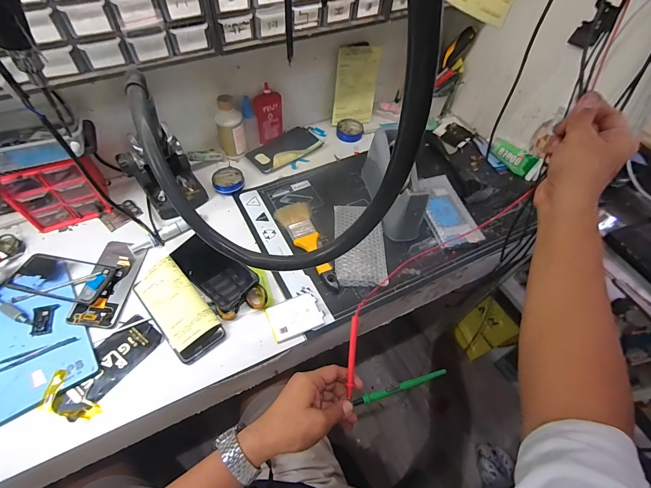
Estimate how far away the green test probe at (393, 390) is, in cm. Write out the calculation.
Edges: (352, 404), (446, 373)
Actual size ≈ 13.2 cm
Size in pixels = sqrt((446 - 352)^2 + (404 - 373)^2) = 99 px
Focal length ≈ 310 px
Distance from the camera = focal length * actual size / size in pixels = 310 * 13.2 / 99 = 41.3 cm
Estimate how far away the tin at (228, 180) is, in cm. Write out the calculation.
Edges: (211, 180), (244, 180)
Actual size ≈ 6.7 cm
Size in pixels = 244 - 211 = 33 px
Distance from the camera = focal length * actual size / size in pixels = 310 * 6.7 / 33 = 62.9 cm
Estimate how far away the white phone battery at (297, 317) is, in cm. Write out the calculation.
Edges: (272, 332), (322, 312)
Actual size ≈ 8.6 cm
Size in pixels = sqrt((322 - 272)^2 + (332 - 312)^2) = 54 px
Distance from the camera = focal length * actual size / size in pixels = 310 * 8.6 / 54 = 49.4 cm
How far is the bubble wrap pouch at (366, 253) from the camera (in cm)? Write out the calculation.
Edges: (360, 206), (361, 287)
Actual size ≈ 14.5 cm
Size in pixels = sqrt((361 - 360)^2 + (287 - 206)^2) = 81 px
Distance from the camera = focal length * actual size / size in pixels = 310 * 14.5 / 81 = 55.5 cm
